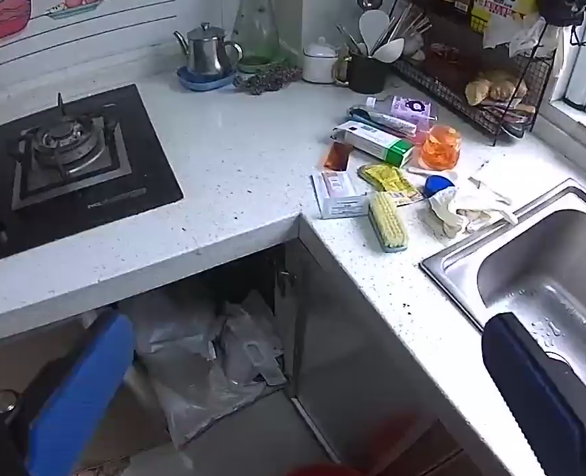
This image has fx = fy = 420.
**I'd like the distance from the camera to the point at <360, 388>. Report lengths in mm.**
623 mm

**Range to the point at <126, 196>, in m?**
0.547 m

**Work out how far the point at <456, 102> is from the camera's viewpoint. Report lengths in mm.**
729 mm

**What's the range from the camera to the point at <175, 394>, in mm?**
952 mm

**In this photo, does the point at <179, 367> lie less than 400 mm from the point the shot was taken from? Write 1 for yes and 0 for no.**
0

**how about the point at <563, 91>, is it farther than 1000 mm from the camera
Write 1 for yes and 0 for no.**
0

